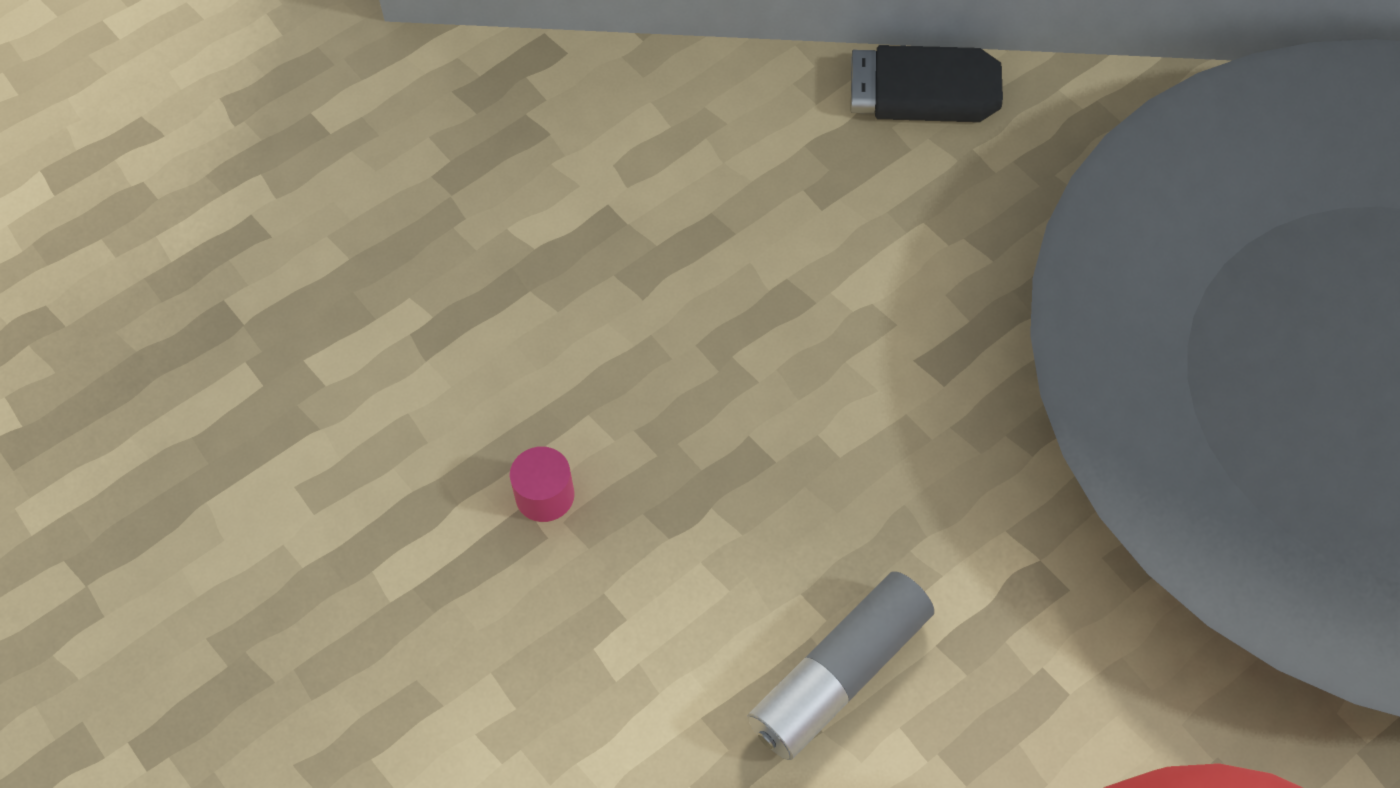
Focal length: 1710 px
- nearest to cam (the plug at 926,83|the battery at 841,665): the battery
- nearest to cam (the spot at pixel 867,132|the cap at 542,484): the cap at 542,484
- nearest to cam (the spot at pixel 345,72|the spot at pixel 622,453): the spot at pixel 622,453
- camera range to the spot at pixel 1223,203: 46.2 centimetres
